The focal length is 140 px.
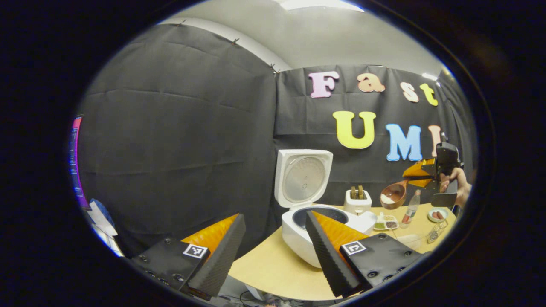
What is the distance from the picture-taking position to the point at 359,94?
0.879 meters

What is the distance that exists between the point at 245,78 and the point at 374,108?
3.553 ft

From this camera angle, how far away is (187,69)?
488mm

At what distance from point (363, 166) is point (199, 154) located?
1075mm

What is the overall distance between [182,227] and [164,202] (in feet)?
0.627

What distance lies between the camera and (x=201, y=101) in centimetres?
62.1

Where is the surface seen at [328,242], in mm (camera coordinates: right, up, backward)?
(42, -76, -77)

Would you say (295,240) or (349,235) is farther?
(295,240)

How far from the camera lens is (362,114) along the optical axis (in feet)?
2.823

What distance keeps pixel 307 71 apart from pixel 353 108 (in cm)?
68.1

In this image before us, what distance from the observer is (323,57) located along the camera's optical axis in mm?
2104

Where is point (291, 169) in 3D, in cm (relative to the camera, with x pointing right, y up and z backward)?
(6.3, -6.0, -48.2)

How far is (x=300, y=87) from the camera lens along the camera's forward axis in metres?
1.173

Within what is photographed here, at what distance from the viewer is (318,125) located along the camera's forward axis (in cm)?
104.7

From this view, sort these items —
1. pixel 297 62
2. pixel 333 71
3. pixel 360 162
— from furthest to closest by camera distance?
pixel 297 62 → pixel 333 71 → pixel 360 162

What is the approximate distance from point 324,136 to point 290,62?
2.900 metres

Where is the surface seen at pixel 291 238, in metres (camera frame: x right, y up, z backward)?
(0.064, -0.339, -0.401)

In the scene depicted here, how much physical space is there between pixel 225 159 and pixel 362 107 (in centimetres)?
112.5

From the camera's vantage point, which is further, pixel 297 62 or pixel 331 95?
pixel 297 62

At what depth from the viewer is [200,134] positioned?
2.098 ft

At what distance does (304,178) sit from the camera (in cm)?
52.4

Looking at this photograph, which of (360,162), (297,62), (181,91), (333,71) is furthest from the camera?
(297,62)
